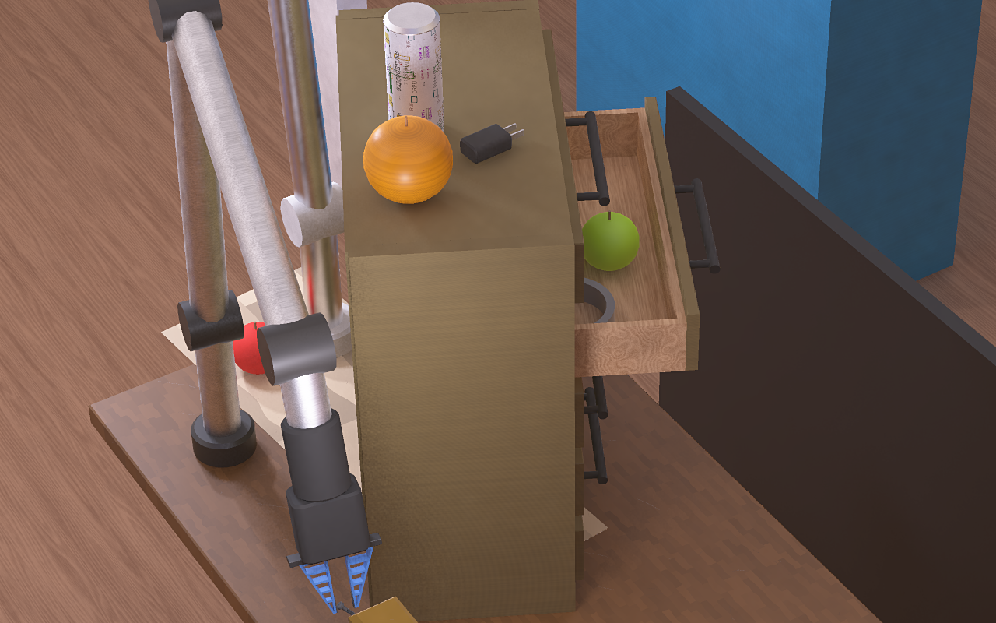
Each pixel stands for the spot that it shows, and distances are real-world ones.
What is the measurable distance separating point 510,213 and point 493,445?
0.247m

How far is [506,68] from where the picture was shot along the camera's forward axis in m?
2.687

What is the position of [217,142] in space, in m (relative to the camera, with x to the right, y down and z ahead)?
(-0.259, -0.155, 2.477)

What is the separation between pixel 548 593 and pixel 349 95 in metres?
0.547

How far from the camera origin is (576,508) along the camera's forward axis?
2.705 m

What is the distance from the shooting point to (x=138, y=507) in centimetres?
387.4

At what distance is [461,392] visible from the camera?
8.412 feet

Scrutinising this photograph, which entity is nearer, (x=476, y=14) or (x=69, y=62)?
(x=476, y=14)

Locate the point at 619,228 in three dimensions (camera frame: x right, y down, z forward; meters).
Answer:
(0.122, -0.083, 2.689)

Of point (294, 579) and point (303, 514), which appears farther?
point (294, 579)

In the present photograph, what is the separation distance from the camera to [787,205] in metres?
3.122

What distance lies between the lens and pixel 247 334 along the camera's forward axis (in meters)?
3.034

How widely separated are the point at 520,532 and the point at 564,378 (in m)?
0.204

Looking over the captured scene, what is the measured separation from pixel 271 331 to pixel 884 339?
3.004 ft

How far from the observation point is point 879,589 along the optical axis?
3252 mm

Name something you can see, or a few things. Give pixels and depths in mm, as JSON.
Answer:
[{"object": "can", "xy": [414, 62], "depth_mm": 2522}]

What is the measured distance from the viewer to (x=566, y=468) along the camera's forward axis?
263.5 centimetres

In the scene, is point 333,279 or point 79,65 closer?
point 333,279
